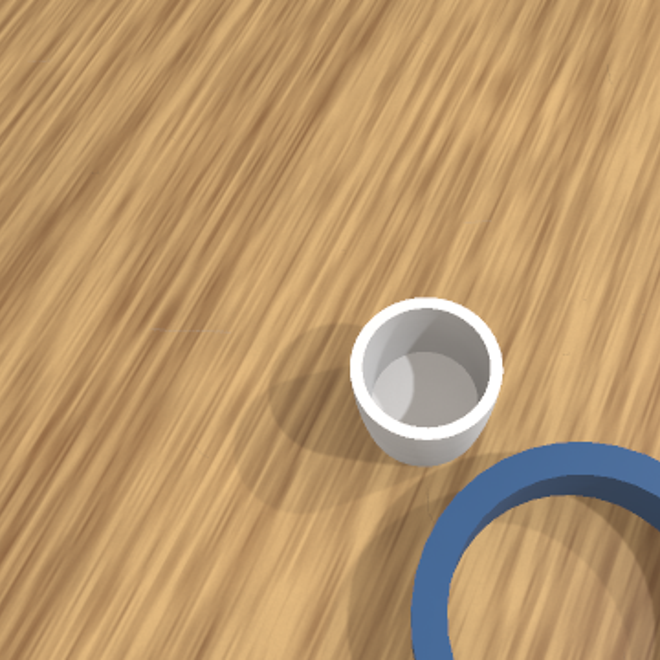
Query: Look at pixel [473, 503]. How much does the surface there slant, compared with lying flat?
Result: 0°
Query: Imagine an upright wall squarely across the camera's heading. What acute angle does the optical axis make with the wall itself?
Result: 25°
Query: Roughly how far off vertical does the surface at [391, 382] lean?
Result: 89°
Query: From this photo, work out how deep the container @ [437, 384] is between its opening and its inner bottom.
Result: 2.9cm
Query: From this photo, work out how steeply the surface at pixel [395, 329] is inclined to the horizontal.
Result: 88°
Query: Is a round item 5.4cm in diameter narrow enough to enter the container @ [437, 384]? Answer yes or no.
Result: no
